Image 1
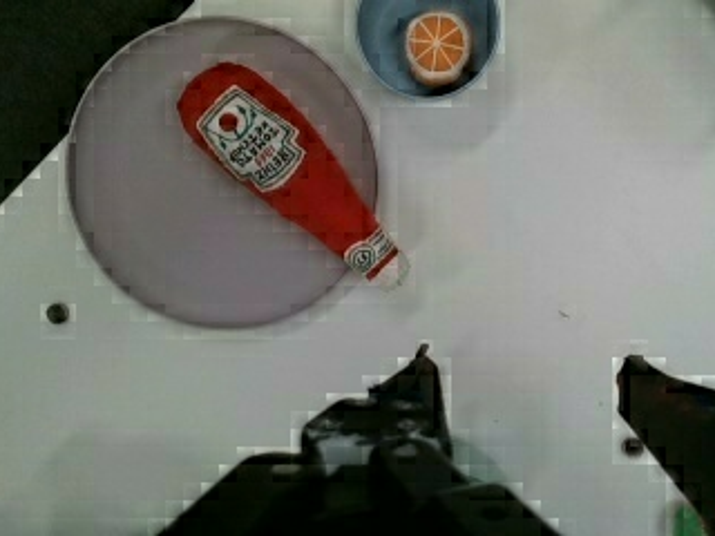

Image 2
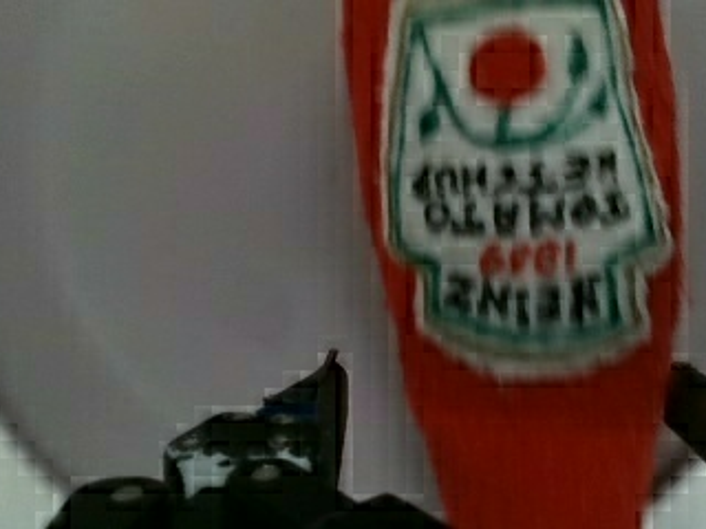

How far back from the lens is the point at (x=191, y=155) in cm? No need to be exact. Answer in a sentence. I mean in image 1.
That's 54 centimeters.

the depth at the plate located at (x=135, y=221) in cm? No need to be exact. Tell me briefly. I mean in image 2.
Around 19 centimeters.

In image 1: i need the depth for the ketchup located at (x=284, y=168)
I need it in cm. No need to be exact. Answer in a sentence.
It's roughly 51 centimeters from the lens.

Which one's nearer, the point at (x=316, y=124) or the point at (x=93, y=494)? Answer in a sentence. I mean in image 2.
It's the point at (x=93, y=494).

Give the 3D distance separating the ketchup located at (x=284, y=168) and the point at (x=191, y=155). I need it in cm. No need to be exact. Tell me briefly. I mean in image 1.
Looks like 8 centimeters.

